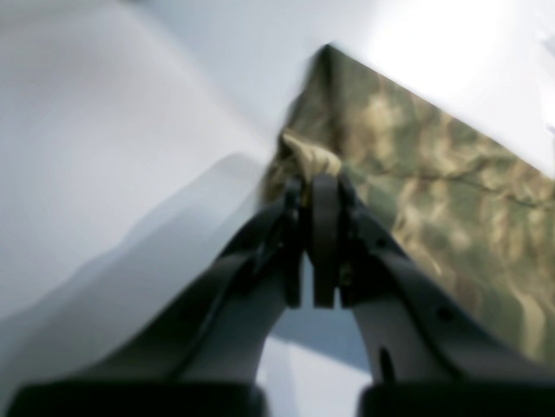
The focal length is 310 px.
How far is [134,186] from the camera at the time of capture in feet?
0.608

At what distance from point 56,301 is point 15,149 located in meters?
0.077

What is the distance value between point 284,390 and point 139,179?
0.147 meters

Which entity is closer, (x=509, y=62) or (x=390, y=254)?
(x=390, y=254)

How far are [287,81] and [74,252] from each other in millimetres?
174

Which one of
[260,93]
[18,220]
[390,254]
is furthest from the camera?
[260,93]

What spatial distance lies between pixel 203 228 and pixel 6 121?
10.7 cm

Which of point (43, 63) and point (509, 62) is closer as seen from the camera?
point (43, 63)

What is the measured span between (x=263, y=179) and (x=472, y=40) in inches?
14.26

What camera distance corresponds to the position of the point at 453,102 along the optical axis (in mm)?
321

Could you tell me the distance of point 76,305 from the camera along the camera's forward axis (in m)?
0.161

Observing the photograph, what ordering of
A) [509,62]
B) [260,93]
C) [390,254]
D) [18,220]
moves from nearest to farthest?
[390,254], [18,220], [260,93], [509,62]

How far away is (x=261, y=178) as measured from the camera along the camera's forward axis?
0.212 metres

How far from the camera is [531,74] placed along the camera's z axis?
41.9 cm

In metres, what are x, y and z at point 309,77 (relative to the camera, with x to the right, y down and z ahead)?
(0.026, -0.101, 0.243)

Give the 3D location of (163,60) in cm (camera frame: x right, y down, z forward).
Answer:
(-7.1, -9.4, 21.0)

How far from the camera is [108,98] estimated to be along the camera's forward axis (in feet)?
0.630

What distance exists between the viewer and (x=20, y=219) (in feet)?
0.532

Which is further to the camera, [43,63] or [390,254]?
[43,63]

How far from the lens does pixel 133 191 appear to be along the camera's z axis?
0.184 metres

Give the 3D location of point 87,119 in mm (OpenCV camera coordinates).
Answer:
(-102, -48, 185)

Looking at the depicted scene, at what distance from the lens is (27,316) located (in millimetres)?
154

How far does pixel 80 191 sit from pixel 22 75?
0.068 m
